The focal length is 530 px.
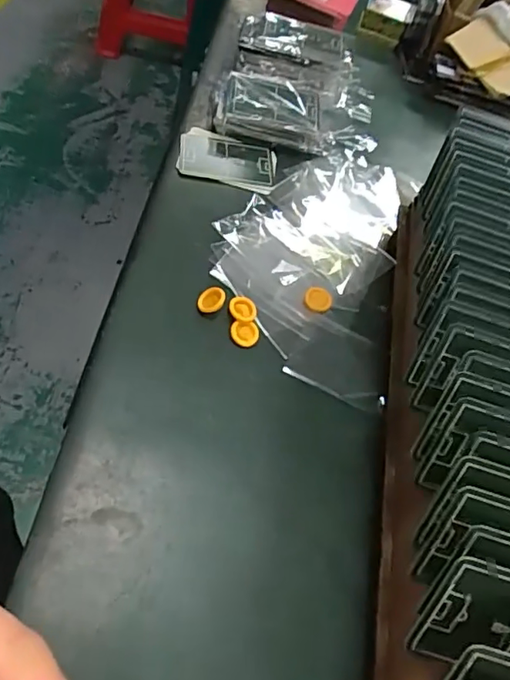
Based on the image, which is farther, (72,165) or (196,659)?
(72,165)

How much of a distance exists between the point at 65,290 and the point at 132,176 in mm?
501

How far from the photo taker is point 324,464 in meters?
0.35

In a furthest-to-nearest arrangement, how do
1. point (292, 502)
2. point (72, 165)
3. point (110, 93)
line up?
point (110, 93) → point (72, 165) → point (292, 502)

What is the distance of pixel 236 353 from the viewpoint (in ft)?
1.20

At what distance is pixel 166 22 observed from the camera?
1.69 m

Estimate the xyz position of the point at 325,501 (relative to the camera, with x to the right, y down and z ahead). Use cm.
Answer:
(4.1, 9.6, 33.4)

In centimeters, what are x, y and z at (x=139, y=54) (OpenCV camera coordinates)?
(-42.0, -104.3, 184.5)

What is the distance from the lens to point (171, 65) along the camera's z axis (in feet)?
6.17

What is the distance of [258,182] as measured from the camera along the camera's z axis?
471 millimetres

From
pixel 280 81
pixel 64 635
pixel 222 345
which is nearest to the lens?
pixel 64 635

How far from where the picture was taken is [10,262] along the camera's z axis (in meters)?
1.23

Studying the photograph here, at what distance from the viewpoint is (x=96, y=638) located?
263mm

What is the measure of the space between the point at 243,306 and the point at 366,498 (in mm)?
146

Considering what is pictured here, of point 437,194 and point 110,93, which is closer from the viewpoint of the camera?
point 437,194

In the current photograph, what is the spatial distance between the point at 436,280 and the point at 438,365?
0.06 metres

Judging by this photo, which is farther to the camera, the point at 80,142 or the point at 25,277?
the point at 80,142

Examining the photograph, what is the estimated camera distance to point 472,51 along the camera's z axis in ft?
2.00

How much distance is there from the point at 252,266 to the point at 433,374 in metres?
0.17

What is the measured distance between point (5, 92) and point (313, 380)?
1.60 metres

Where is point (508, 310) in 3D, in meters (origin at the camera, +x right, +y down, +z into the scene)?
(0.134, -0.017, 0.296)

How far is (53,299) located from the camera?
1.21 m

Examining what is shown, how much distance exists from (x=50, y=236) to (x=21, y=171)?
276mm
